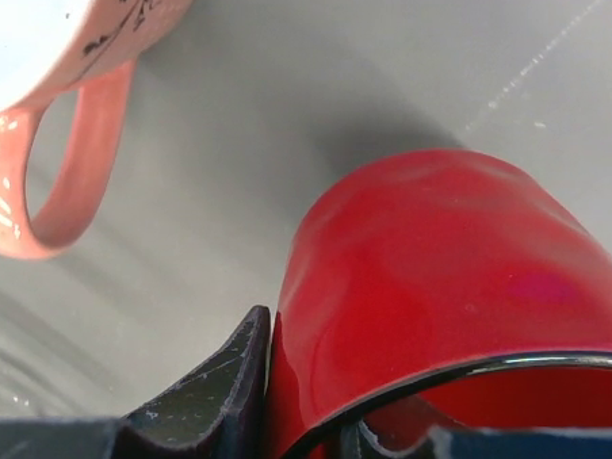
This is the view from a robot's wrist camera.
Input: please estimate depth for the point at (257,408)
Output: The point at (257,408) sits about 8 centimeters away.
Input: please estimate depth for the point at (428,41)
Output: The point at (428,41) sits about 17 centimeters away.
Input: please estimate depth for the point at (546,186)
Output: The point at (546,186) sits about 18 centimeters away.
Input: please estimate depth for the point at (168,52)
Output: The point at (168,52) sits about 18 centimeters away.
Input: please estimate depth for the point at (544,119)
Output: The point at (544,119) sits about 18 centimeters away.
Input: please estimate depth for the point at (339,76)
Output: The point at (339,76) sits about 18 centimeters away.
